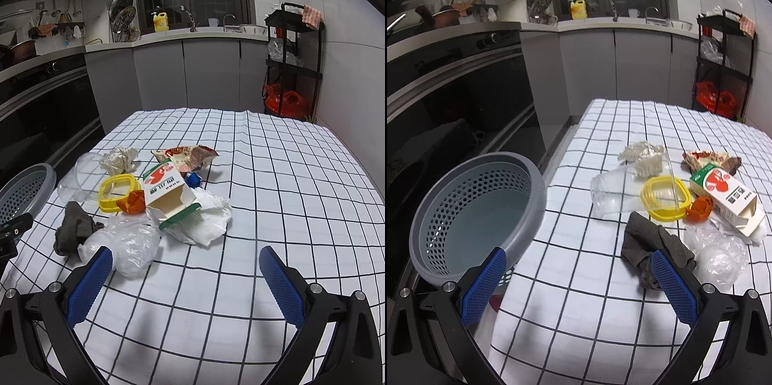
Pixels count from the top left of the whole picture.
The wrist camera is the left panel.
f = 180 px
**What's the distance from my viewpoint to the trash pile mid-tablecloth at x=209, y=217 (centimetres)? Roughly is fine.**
About 20 cm from the camera.

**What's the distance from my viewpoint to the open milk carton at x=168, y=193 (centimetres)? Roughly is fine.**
About 19 cm from the camera.

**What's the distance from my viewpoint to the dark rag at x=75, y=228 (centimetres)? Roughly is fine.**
About 18 cm from the camera.

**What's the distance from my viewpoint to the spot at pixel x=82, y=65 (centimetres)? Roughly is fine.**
About 57 cm from the camera.

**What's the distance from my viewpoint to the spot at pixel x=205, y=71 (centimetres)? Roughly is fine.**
About 99 cm from the camera.

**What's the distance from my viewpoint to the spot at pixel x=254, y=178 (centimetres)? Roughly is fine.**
About 29 cm from the camera.

